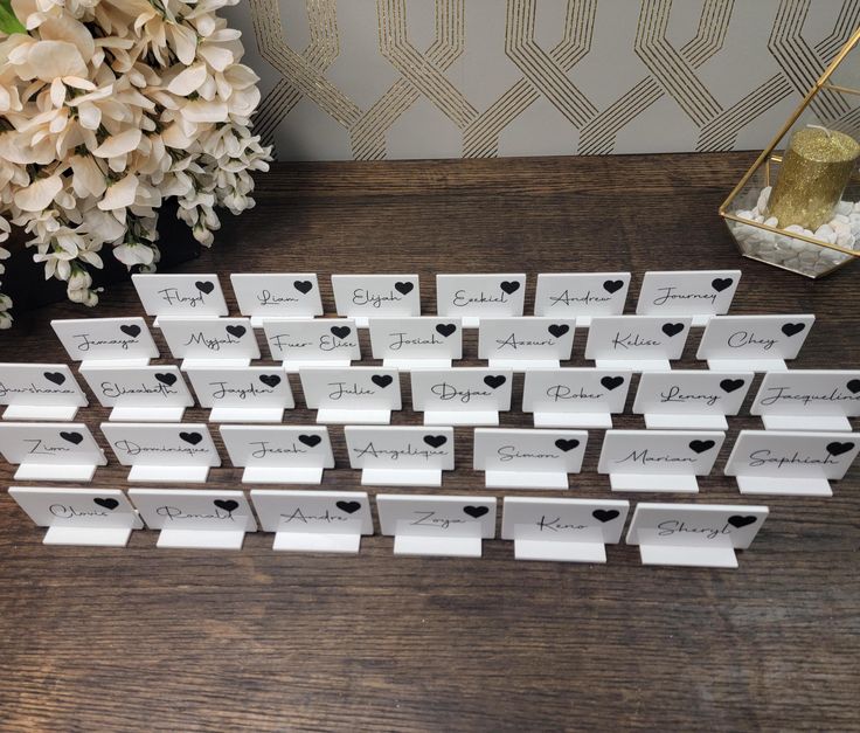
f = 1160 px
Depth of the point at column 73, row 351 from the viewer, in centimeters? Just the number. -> 77.4
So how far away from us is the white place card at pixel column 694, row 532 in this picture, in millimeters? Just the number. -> 652
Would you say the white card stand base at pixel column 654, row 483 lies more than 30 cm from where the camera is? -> Yes.
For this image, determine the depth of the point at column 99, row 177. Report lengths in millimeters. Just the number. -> 724
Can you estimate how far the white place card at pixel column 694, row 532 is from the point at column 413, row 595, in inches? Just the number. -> 6.4
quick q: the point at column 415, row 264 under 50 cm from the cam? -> No.
